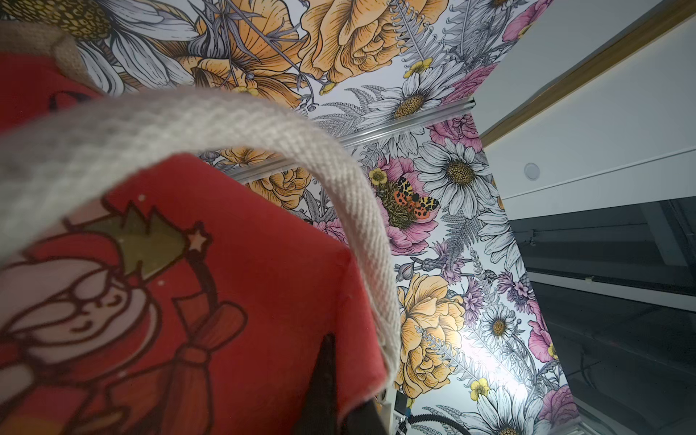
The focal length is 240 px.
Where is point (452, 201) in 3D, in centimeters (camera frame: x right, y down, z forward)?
(39.5, -3.1, 85.9)

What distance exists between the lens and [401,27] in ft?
1.479

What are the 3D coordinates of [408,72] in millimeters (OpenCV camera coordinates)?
(168, -320, 602)

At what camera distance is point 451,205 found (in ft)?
2.812

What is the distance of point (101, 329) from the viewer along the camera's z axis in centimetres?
7.8

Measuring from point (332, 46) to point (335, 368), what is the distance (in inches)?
18.95

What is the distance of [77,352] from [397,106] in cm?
80.2

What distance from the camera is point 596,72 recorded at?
139.3 centimetres

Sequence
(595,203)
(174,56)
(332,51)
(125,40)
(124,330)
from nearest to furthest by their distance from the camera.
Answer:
(124,330)
(125,40)
(174,56)
(332,51)
(595,203)

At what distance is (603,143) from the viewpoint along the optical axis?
1501mm

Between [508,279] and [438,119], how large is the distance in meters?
0.574

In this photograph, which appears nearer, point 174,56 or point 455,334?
point 174,56

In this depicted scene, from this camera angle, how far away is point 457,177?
0.870 m

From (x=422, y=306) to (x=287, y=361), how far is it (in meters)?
0.815

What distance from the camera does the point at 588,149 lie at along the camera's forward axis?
1.588m

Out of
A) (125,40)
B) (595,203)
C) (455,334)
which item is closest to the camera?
(125,40)

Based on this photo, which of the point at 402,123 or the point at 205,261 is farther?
the point at 402,123

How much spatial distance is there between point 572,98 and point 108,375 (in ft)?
7.467

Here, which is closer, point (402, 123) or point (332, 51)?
point (332, 51)

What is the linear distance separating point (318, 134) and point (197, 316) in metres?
0.076

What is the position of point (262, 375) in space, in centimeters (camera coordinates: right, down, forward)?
(-2.8, 5.5, 8.7)

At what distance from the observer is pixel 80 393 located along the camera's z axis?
2.75 inches

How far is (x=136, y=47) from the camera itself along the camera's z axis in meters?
0.316
